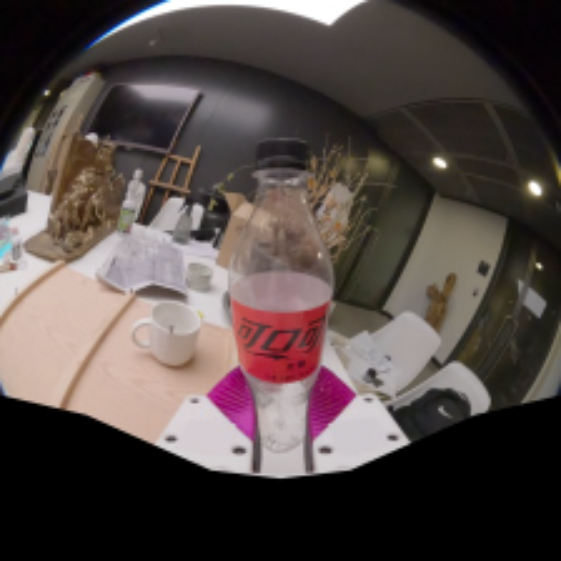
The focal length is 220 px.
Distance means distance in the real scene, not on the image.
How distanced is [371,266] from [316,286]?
11.867 feet

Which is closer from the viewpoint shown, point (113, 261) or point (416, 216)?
point (113, 261)

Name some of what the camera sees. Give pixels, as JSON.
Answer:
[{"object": "small clear bottle", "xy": [133, 199]}, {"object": "pale wooden table", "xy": [76, 351]}]

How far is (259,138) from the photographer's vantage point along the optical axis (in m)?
2.128

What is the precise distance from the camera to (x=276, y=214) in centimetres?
8.2

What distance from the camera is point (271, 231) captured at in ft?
0.268

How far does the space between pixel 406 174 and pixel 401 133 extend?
93.1cm

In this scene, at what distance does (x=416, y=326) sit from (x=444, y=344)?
2.401 metres

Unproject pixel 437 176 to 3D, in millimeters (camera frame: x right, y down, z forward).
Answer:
(2542, -1683, 2579)

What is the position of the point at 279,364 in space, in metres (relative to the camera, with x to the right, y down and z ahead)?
(-0.001, 0.039, 0.094)

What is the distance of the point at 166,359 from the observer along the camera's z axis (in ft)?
1.004

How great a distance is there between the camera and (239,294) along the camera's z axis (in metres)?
0.089

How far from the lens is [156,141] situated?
5.739 feet

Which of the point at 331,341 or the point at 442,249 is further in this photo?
the point at 442,249

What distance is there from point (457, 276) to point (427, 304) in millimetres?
773

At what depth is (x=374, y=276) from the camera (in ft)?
11.446

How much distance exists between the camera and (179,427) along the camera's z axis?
0.067 meters

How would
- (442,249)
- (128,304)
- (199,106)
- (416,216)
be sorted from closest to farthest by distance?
1. (128,304)
2. (199,106)
3. (442,249)
4. (416,216)
